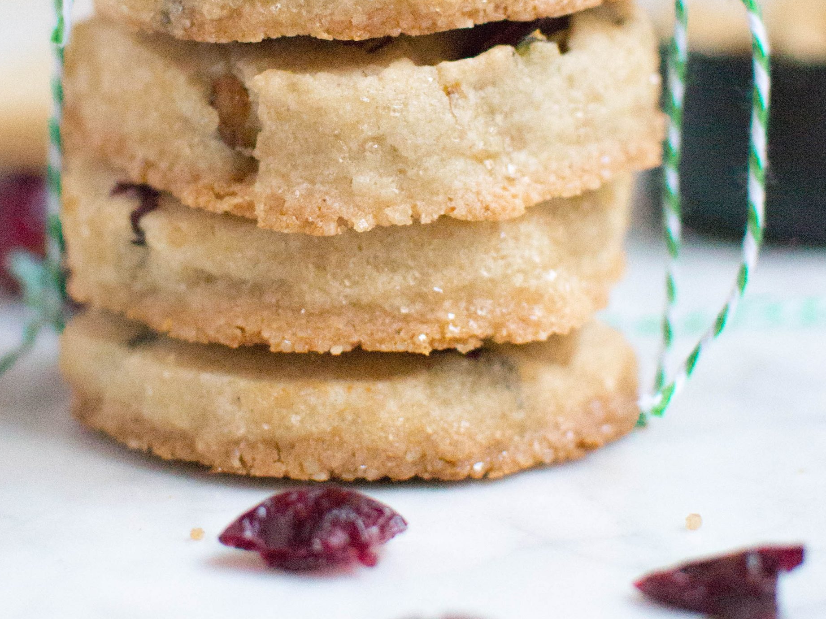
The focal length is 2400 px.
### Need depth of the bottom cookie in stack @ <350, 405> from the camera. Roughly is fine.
The depth is 24 cm.

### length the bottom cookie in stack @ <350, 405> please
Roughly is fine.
Around 6 cm long.

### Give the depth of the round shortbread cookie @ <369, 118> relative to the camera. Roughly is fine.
24 cm or so.

